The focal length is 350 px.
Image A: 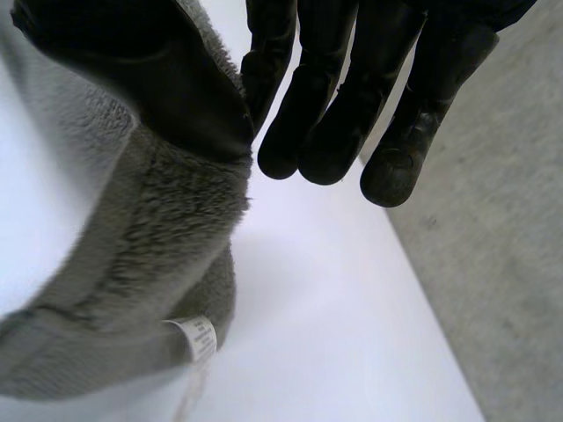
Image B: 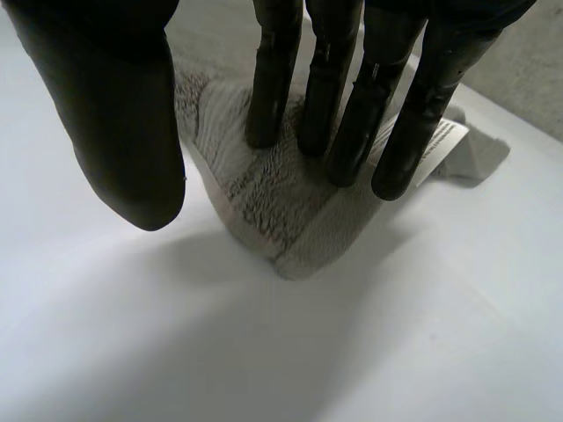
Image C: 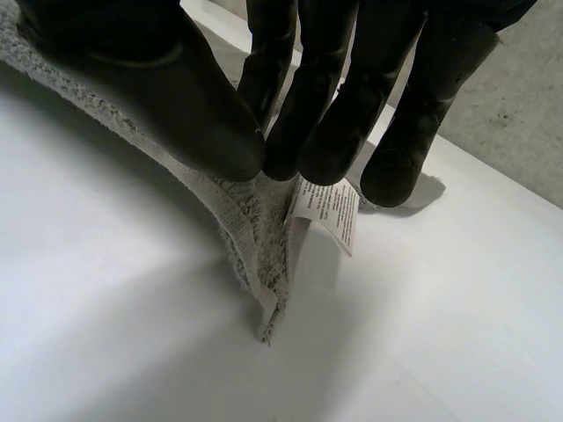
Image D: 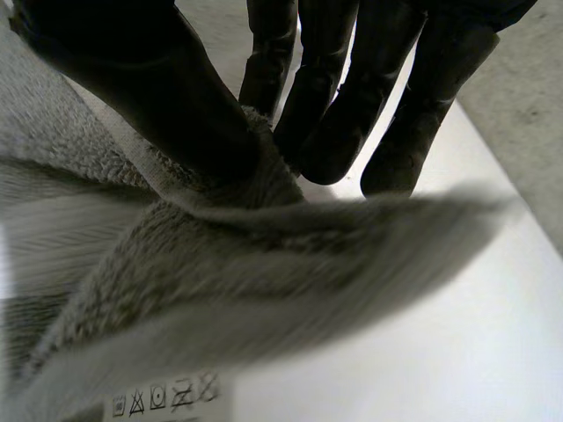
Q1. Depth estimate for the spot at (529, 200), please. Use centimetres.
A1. Approximately 53.9 centimetres.

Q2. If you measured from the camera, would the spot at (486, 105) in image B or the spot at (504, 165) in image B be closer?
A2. I'd say the spot at (504, 165) in image B.

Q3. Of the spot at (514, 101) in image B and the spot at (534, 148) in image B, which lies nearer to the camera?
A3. The spot at (534, 148) in image B is closer.

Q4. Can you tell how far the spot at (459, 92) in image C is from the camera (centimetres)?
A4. It's about 59.9 centimetres away.

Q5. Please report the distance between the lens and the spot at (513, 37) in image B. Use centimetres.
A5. The camera is 58.6 centimetres from the spot at (513, 37) in image B.

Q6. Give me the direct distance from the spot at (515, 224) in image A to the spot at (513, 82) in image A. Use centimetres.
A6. Around 22.8 centimetres, point to point.

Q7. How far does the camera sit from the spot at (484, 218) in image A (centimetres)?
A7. 58.4 centimetres from the camera.

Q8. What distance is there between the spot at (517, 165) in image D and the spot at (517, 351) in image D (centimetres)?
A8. Approximately 29.2 centimetres.

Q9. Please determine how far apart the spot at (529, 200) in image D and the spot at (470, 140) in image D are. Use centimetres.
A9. Straight line: 13.1 centimetres.

